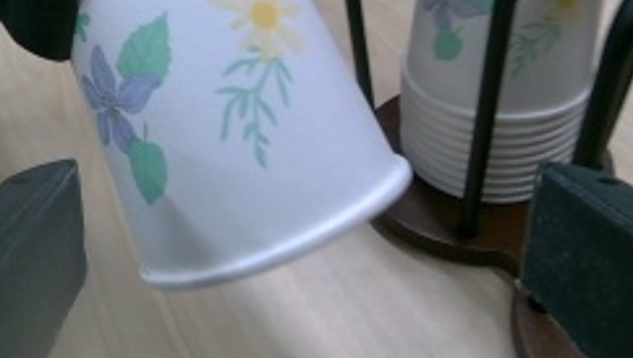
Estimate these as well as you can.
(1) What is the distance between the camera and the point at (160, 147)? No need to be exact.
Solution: 11 cm
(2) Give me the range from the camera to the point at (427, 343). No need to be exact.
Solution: 21 cm
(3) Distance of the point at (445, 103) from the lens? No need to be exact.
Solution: 21 cm
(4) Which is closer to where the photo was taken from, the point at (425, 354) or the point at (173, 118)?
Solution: the point at (173, 118)
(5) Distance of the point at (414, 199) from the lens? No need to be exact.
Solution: 24 cm
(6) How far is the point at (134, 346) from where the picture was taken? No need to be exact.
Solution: 22 cm
